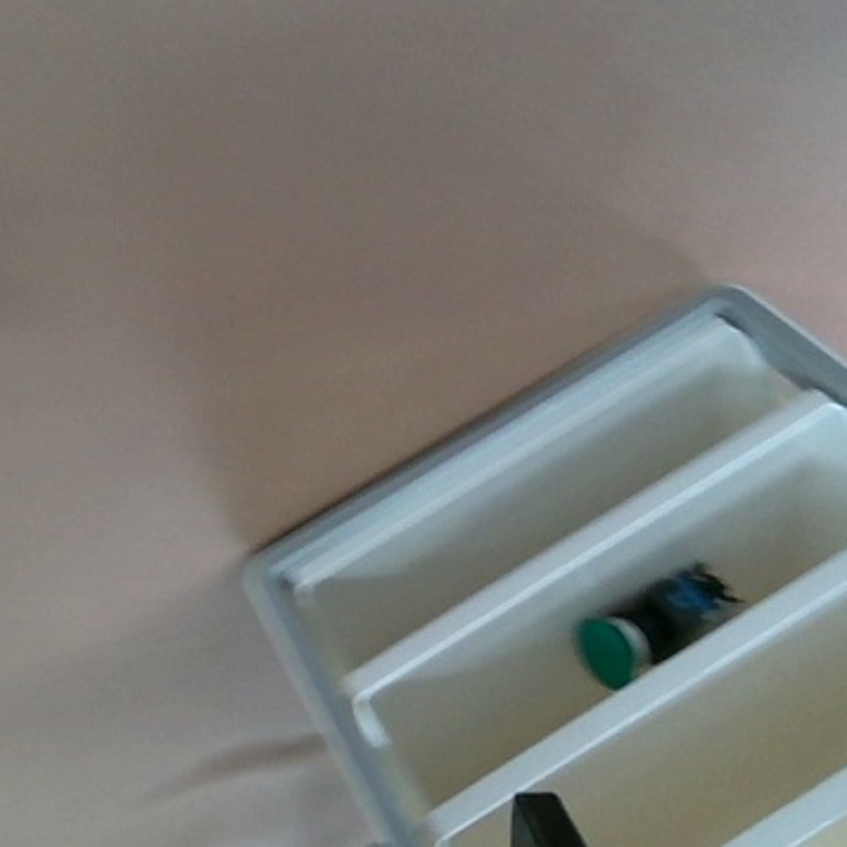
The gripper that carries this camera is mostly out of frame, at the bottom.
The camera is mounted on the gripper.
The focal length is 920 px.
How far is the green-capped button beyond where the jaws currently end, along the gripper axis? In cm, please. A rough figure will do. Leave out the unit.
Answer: 28
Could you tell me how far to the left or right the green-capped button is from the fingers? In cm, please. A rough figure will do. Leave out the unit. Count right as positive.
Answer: 17
